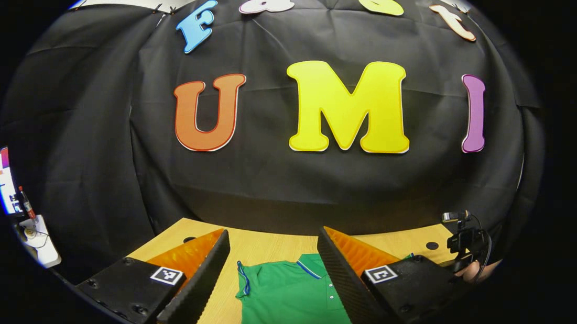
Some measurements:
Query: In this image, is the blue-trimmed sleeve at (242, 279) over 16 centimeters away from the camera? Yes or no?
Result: Yes
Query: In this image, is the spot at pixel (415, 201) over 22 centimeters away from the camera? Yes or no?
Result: Yes
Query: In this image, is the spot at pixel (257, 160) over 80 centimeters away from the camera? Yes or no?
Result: No
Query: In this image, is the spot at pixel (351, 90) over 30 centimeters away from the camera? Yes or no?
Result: Yes
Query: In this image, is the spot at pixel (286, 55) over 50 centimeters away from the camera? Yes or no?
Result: No
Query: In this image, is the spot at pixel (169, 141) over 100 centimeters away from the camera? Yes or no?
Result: No
